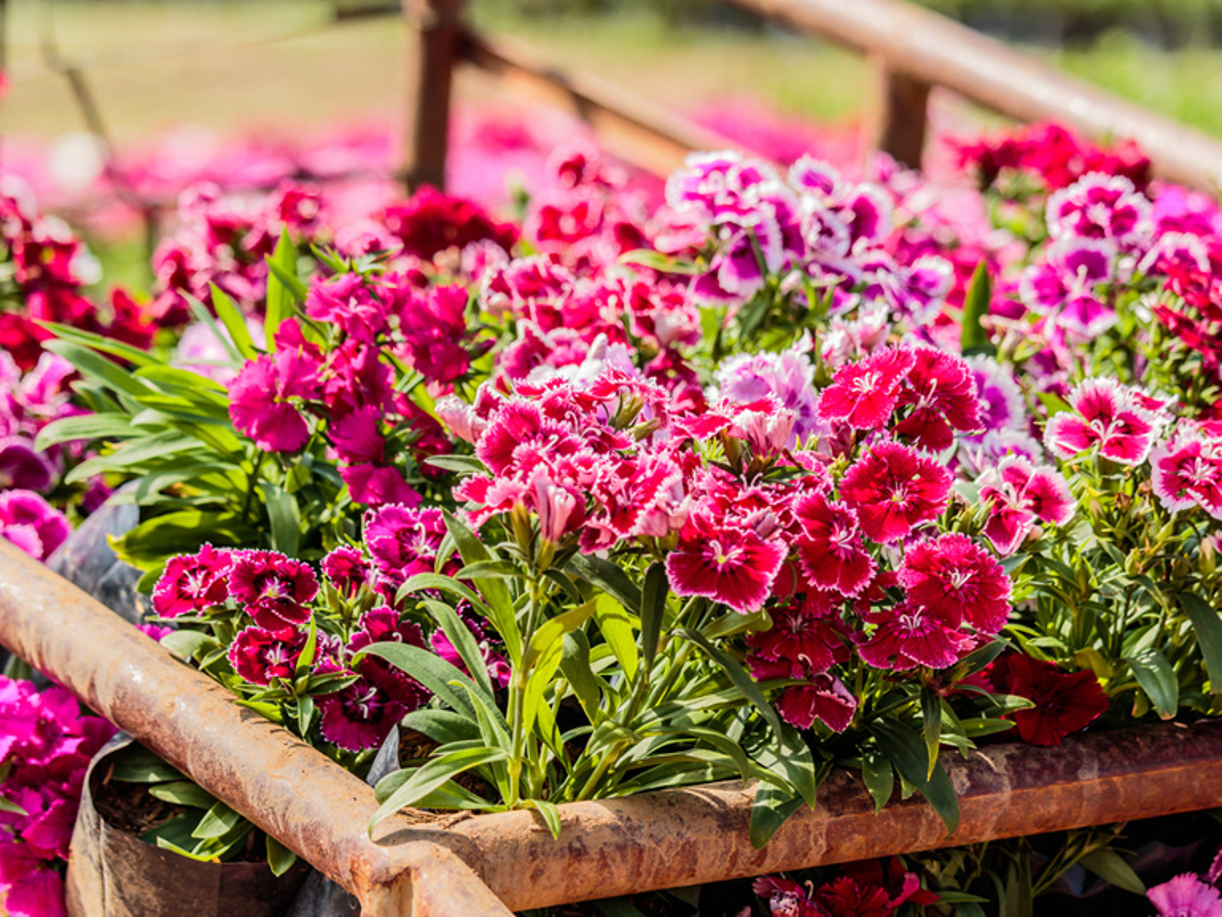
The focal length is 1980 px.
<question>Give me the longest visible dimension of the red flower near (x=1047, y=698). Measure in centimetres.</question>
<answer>4.1 centimeters</answer>
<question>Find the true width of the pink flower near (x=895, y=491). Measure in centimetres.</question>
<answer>3.4 centimeters</answer>
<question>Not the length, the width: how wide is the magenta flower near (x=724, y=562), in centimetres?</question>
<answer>3.1 centimeters</answer>
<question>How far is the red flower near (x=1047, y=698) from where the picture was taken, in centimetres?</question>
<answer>68.9 centimeters</answer>
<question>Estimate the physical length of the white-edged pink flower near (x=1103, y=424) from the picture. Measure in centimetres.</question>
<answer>3.9 centimeters</answer>
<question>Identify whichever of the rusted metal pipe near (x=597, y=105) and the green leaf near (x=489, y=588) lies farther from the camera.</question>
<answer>the rusted metal pipe</answer>
